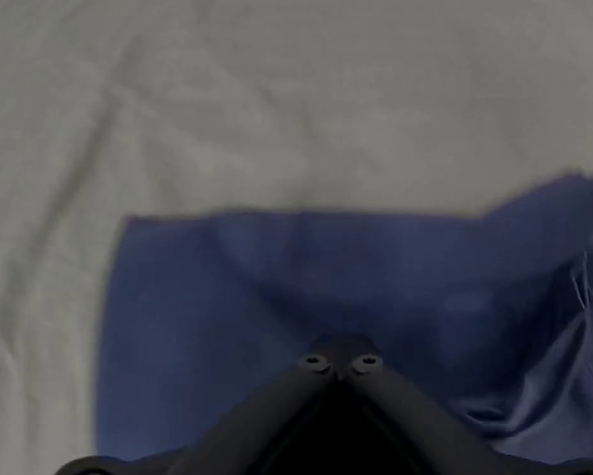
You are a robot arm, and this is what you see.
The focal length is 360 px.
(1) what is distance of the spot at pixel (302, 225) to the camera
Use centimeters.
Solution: 16.9
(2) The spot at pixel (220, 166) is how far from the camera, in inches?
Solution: 7.6
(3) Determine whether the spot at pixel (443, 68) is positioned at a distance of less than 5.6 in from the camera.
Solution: no
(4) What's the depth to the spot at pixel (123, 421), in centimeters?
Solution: 12.7
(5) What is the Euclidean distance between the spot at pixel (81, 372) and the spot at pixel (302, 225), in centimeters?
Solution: 12.3
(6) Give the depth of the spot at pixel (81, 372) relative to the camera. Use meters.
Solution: 0.137
